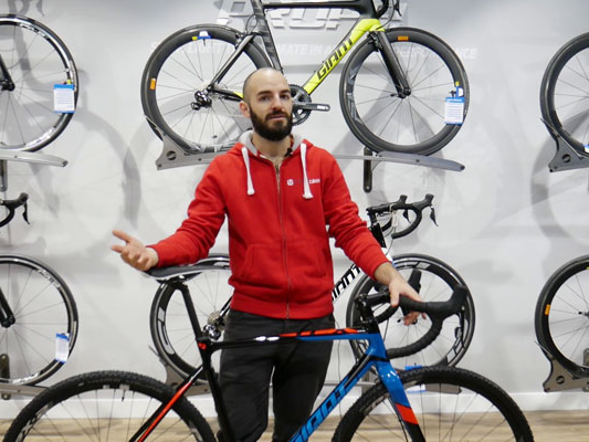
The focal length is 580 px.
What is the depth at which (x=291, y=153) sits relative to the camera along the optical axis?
2.03 meters

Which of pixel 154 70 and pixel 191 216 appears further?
pixel 154 70

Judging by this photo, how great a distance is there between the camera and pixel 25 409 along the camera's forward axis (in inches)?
72.6

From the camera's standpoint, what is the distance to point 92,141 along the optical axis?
330 centimetres

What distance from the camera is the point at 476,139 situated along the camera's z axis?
3.42 m

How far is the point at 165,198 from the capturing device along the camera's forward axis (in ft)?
11.0

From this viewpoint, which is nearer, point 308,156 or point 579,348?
point 308,156

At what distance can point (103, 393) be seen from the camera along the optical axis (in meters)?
2.46

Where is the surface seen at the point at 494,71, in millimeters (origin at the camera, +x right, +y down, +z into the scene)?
(1161, -869, 3392)

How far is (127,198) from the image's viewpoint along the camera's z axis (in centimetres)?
334

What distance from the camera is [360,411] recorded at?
188 cm

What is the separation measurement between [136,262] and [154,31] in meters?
1.99

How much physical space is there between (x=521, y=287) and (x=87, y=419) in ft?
8.63

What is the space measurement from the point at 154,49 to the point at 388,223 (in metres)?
1.61

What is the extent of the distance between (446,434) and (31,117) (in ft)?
9.38

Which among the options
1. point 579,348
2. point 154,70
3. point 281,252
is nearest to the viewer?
point 281,252

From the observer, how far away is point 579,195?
11.4ft

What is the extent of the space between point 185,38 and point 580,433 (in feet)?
9.88

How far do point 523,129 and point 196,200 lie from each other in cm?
226

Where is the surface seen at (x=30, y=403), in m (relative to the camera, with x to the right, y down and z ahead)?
(-0.83, 0.57, 1.83)

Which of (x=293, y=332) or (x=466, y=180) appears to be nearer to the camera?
(x=293, y=332)

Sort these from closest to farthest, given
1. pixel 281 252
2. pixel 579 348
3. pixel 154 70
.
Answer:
pixel 281 252 < pixel 154 70 < pixel 579 348

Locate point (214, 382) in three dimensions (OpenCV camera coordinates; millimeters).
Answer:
(-254, 517, 1865)
